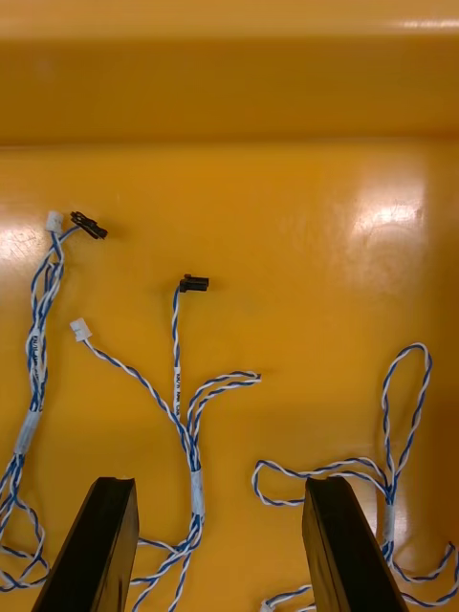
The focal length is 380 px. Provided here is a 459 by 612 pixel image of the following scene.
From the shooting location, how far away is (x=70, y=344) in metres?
0.158

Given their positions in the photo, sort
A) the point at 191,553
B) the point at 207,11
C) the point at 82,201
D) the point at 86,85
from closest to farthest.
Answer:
the point at 207,11
the point at 86,85
the point at 82,201
the point at 191,553

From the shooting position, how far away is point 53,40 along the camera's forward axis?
3.42 inches

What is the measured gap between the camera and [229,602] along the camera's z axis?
17.8 cm

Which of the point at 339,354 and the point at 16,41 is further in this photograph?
the point at 339,354

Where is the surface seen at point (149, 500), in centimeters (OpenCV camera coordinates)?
(-3.2, 8.8, 16.9)

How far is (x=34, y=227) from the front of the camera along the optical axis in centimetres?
15.2

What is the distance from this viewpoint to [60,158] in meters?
0.149

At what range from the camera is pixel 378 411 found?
0.168 metres

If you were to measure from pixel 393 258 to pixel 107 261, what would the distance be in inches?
4.72

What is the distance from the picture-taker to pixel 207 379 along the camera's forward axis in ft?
0.534

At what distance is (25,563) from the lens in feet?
0.557

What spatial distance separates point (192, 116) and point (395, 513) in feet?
0.627

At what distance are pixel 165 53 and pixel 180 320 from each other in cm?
9.6

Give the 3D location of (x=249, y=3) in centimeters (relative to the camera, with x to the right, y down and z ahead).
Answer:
(0.6, -6.9, 8.6)

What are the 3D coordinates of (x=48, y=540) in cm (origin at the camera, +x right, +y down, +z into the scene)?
(-7.9, 10.7, 16.9)

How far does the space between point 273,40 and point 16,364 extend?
0.490 feet

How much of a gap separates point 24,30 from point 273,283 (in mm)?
113

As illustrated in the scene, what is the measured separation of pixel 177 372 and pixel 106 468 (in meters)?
0.054

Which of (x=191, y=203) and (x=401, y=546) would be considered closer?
(x=191, y=203)

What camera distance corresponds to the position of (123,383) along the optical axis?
161 millimetres

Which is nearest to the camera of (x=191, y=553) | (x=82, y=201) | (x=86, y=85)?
(x=86, y=85)

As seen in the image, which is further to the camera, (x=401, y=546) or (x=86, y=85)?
(x=401, y=546)
